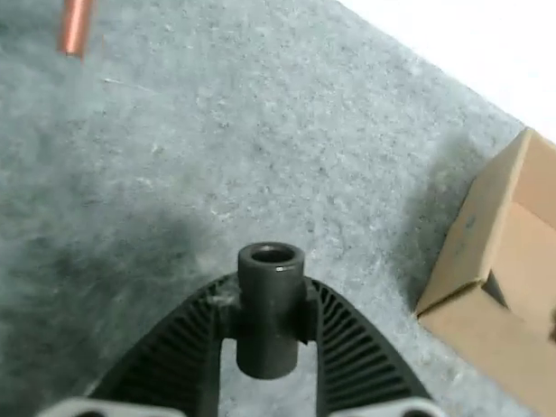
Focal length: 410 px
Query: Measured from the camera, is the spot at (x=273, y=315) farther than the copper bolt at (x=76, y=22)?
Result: No.
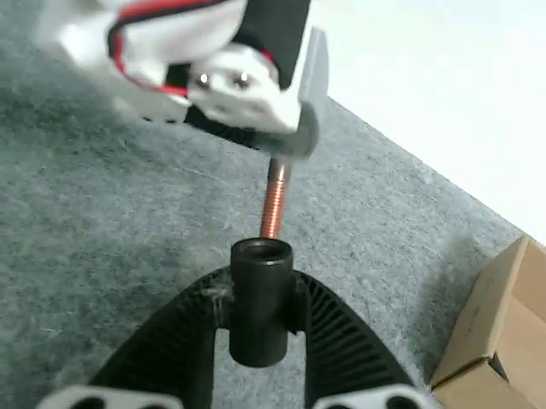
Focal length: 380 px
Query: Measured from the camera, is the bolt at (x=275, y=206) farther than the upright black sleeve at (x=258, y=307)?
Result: Yes.
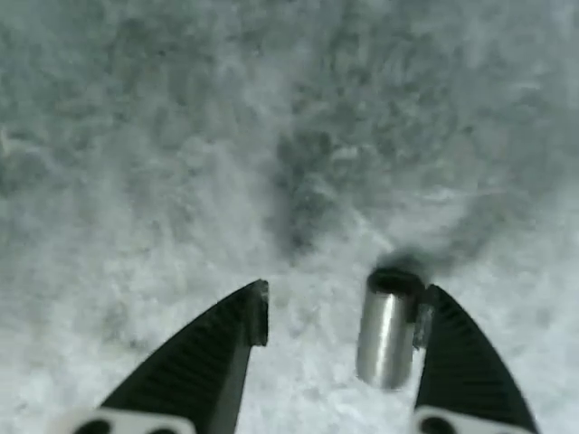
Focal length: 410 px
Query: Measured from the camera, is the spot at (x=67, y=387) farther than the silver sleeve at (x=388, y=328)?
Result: Yes.
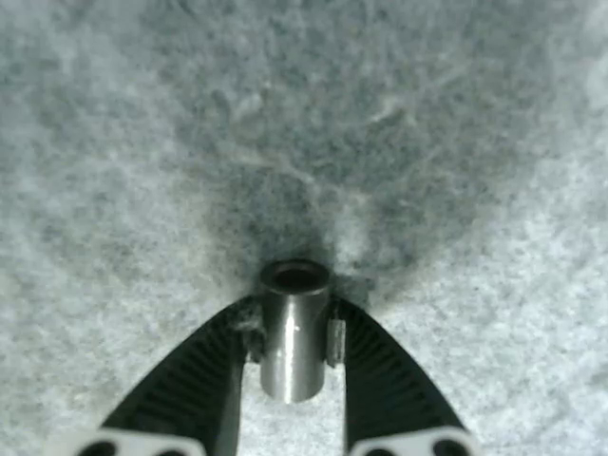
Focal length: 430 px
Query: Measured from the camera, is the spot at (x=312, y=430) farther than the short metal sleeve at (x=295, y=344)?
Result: Yes.
